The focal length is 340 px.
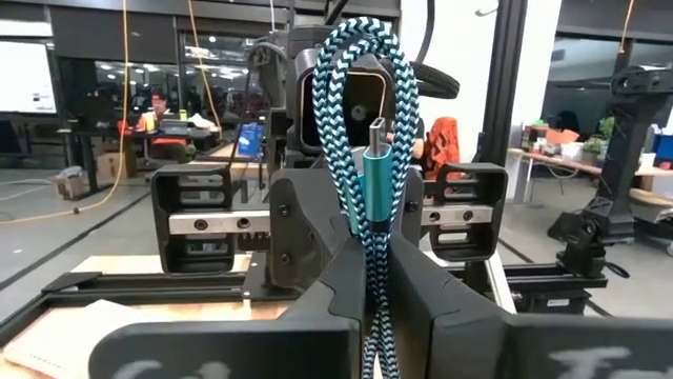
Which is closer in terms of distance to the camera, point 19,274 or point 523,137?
point 19,274

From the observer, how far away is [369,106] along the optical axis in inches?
7.12

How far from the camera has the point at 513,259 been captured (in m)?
2.844

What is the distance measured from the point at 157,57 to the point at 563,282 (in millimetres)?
4717

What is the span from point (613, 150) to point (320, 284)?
2.457ft

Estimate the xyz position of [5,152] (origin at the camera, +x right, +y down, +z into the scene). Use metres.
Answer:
(-4.302, -0.523, 4.344)

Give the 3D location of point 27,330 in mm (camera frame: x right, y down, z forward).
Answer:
(-445, 195, 481)

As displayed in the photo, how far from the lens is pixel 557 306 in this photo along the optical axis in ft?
2.170

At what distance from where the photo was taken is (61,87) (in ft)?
12.608

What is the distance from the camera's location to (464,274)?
2.166 ft

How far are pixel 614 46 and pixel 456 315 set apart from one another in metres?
6.201

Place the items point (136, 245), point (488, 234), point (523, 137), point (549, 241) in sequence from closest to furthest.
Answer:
1. point (488, 234)
2. point (136, 245)
3. point (549, 241)
4. point (523, 137)

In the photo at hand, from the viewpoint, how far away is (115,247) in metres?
2.716

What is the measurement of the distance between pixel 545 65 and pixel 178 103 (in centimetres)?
444.9

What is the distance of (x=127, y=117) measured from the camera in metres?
3.779

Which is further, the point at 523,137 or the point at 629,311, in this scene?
the point at 523,137

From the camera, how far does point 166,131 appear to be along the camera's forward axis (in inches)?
144.50

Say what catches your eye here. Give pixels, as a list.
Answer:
- folded teal strands (373, 276)
